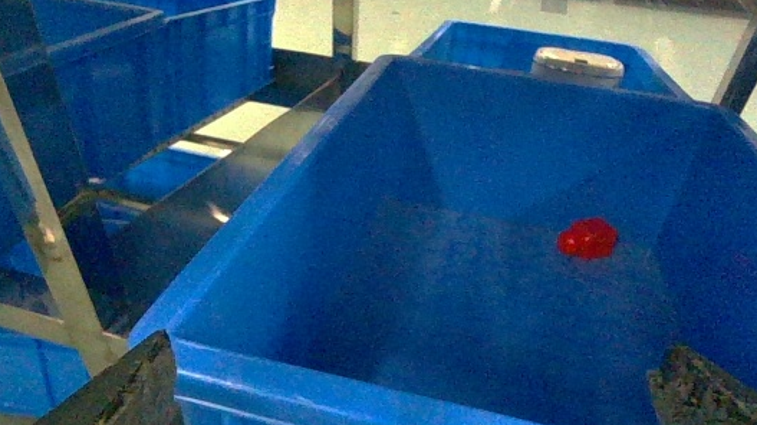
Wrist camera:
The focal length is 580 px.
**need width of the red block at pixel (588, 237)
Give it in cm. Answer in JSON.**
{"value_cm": 6.2}

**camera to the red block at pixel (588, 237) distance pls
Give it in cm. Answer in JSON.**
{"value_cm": 60.9}

